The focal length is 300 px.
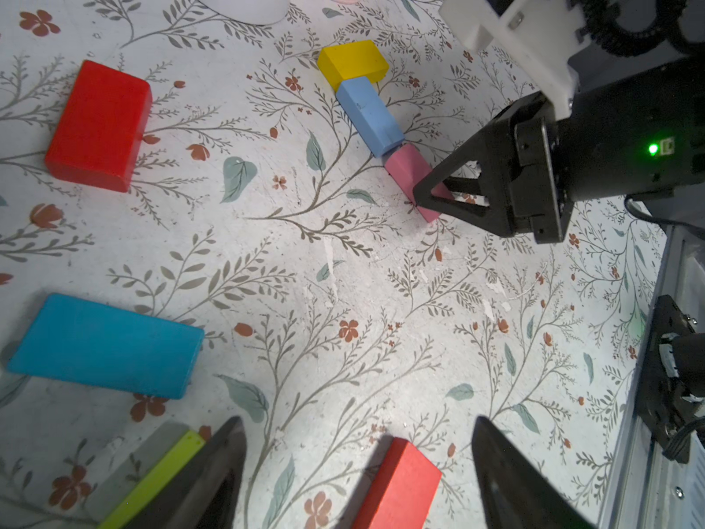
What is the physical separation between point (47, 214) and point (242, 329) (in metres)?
0.102

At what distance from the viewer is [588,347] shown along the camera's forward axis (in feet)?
0.964

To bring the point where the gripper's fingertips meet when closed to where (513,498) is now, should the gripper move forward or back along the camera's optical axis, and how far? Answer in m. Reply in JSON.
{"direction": "back", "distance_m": 0.025}

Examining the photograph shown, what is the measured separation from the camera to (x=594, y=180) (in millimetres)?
158

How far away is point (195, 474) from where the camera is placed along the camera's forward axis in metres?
0.071

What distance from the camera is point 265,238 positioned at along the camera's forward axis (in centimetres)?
18.3

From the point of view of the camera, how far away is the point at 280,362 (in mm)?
165

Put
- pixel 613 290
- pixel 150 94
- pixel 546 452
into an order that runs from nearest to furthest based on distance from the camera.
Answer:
pixel 150 94, pixel 546 452, pixel 613 290

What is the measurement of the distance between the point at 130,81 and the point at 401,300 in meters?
0.201

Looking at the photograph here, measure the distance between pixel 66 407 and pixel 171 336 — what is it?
0.148 ft

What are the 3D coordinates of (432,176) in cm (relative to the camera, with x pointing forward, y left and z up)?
(21.6, -5.9, 6.1)

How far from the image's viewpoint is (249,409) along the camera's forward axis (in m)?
0.151

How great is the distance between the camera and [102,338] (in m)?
0.124

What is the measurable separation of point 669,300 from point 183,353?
568 mm

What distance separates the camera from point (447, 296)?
23.3 centimetres

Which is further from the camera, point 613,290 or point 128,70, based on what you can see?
point 613,290

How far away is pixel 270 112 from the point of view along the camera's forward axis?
0.215m

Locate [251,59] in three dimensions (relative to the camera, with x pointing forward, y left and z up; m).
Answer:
(0.222, 0.075, 0.144)

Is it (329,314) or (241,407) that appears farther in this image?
(329,314)

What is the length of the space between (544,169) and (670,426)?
1.114 ft

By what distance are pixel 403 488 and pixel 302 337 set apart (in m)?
0.093

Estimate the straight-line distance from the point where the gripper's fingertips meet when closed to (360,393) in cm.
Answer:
8.6

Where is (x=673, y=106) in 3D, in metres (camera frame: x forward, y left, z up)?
(0.130, -0.144, 0.066)

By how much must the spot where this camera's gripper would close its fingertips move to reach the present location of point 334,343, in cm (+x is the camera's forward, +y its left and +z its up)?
(8.6, 1.3, 0.5)

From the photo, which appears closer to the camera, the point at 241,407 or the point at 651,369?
the point at 241,407

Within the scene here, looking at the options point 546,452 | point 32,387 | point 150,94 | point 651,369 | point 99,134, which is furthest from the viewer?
point 651,369

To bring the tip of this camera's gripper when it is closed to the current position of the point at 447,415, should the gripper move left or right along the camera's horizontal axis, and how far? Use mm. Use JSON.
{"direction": "right", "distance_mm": 63}
